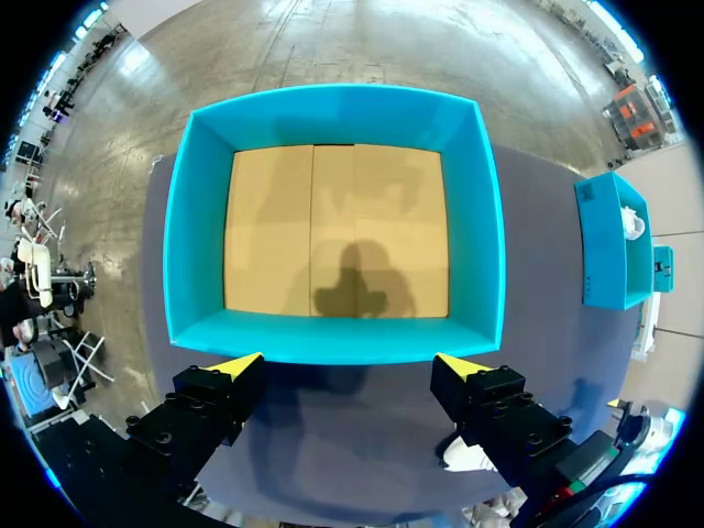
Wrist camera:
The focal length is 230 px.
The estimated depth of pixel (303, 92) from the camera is 0.213 metres.
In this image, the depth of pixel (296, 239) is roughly 0.338 metres.
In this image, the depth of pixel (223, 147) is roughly 0.299 metres.
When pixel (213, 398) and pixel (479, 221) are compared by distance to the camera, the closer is pixel (213, 398).
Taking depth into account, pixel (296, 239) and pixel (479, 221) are 0.253 metres apart.
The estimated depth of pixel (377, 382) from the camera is 0.343 metres.
